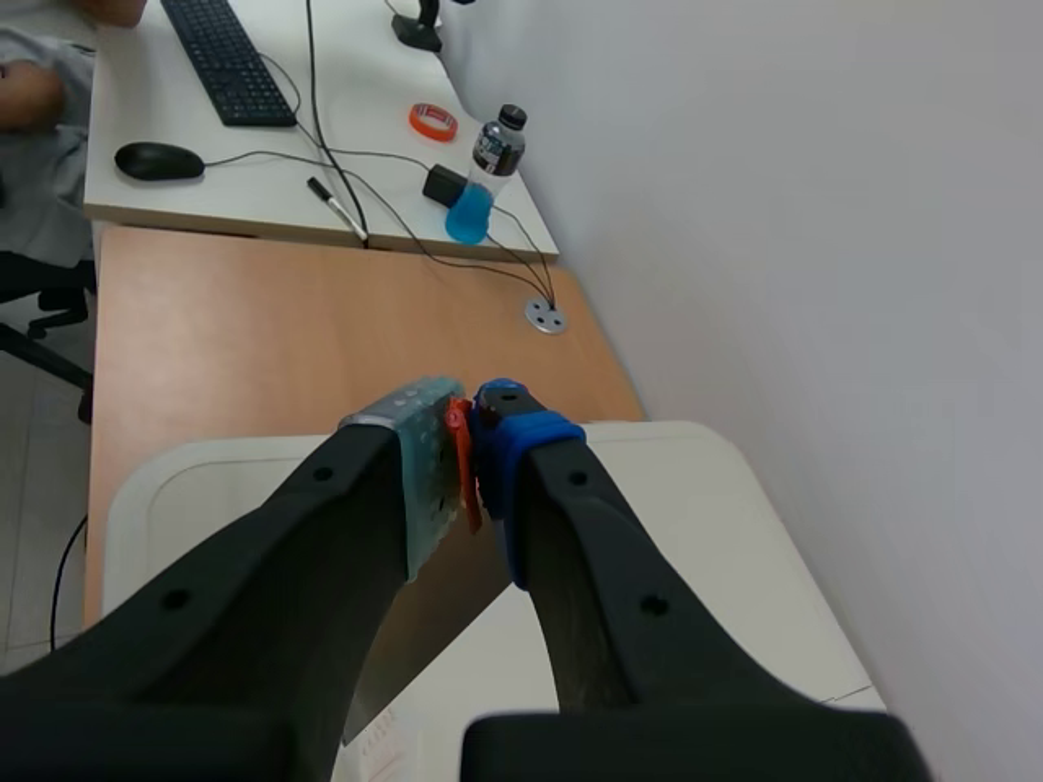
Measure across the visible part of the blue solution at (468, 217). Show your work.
Physical size ≈ 9.0 cm
Edge pixels: (461, 241), (480, 185)
Size in the image = sqrt((480 - 461)^2 + (241 - 185)^2) = 59 px
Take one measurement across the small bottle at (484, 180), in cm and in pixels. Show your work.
Physical size ≈ 22.2 cm
Edge pixels: (458, 241), (518, 107)
Size in the image = sqrt((518 - 458)^2 + (241 - 107)^2) = 147 px
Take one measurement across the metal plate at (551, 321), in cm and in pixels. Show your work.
Physical size ≈ 6.8 cm
Edge pixels: (527, 306), (565, 328)
Size in the image = sqrt((565 - 527)^2 + (328 - 306)^2) = 44 px
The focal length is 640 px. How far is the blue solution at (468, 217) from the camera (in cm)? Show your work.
Distance from the camera = focal length * physical size / size in the image = 640 * 9.0 / 59 = 97.6 cm
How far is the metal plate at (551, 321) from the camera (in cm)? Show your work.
Distance from the camera = focal length * physical size / size in the image = 640 * 6.8 / 44 = 98.9 cm
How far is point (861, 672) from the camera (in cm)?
53.3
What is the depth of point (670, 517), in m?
0.550
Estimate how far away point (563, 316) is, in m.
1.000
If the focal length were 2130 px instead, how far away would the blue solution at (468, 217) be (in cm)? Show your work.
Distance from the camera = focal length * physical size / size in the image = 2130 * 9.0 / 59 = 324.9 cm
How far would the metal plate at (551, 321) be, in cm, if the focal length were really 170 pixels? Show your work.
Distance from the camera = focal length * physical size / size in the image = 170 * 6.8 / 44 = 26.3 cm
